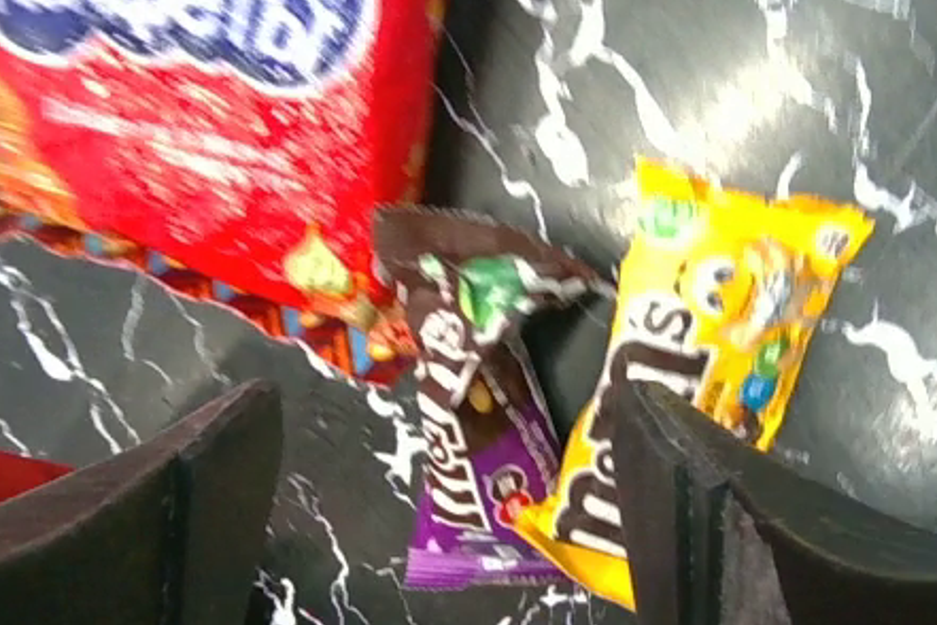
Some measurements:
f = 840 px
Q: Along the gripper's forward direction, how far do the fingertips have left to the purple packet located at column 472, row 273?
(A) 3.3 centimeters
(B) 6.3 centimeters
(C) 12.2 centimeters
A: B
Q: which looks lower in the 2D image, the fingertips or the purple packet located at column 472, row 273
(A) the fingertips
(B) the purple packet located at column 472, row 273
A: A
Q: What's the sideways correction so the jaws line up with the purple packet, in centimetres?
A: right 0.3 centimeters
